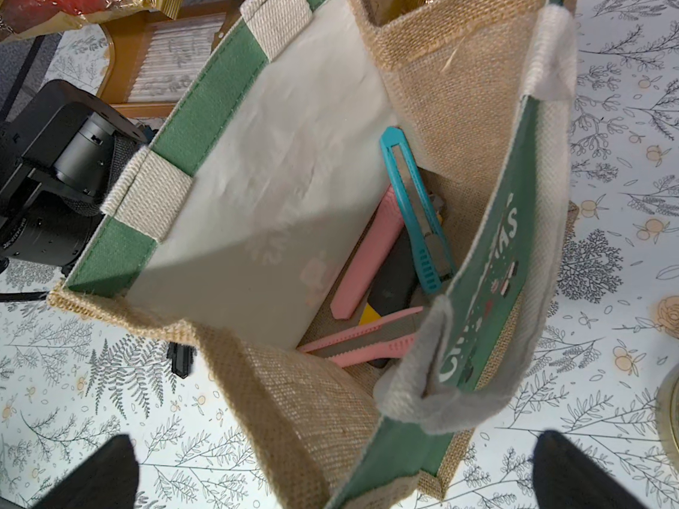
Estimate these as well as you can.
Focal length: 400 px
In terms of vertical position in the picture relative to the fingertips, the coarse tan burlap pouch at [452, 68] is further up.
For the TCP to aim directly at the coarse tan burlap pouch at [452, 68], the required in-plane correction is 67 millimeters to the right and 60 millimeters up.
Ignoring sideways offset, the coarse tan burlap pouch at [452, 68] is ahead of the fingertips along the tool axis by 178 millimeters.
